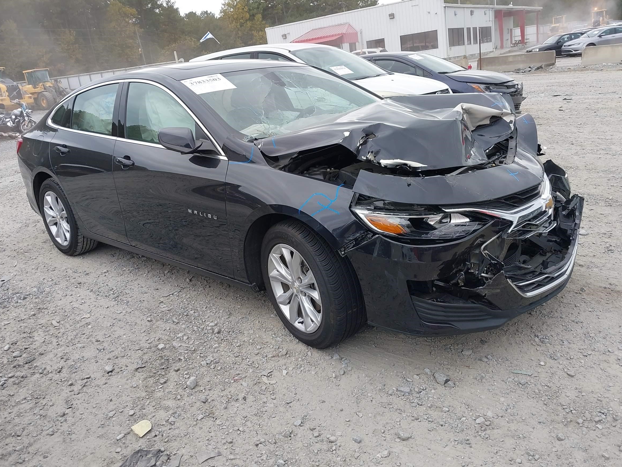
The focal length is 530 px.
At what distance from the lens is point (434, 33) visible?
4056cm

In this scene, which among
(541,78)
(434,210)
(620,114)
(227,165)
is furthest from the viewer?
(541,78)

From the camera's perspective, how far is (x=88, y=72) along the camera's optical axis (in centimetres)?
5832

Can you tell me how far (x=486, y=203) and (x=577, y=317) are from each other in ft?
3.77

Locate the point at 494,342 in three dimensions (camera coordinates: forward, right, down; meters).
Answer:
(3.22, 1.12, 0.67)

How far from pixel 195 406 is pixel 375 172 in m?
1.65

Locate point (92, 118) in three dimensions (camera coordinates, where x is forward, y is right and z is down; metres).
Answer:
(4.67, -1.92, -1.01)

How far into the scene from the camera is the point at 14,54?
166ft

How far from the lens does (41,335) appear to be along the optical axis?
3951mm

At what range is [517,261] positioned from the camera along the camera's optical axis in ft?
10.2

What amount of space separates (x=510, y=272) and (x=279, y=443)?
155cm

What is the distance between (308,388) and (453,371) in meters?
0.83

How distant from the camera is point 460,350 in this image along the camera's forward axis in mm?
3195

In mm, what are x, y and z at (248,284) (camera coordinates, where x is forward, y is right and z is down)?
(3605, -426, 349)

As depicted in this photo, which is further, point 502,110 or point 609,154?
point 609,154

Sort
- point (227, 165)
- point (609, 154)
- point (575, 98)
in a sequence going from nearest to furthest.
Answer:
1. point (227, 165)
2. point (609, 154)
3. point (575, 98)

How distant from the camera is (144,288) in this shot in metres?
4.54

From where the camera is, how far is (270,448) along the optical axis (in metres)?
2.60

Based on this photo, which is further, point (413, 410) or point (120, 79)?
point (120, 79)

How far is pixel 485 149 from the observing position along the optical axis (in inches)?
127

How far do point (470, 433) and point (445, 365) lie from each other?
1.89ft

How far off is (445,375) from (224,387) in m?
1.28
